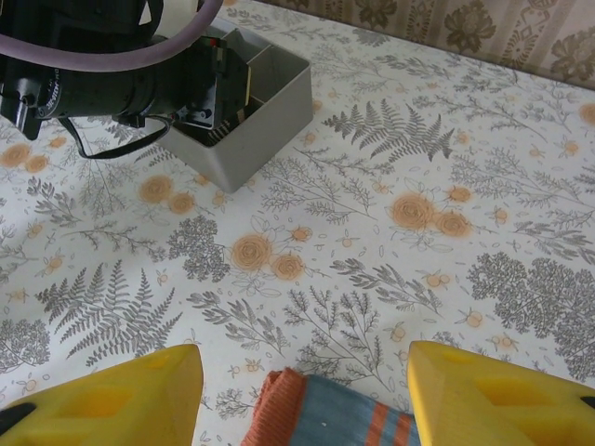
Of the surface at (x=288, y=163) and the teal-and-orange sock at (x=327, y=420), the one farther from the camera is the surface at (x=288, y=163).
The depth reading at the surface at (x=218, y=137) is 0.356 m.
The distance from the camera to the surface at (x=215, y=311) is 0.344 m.
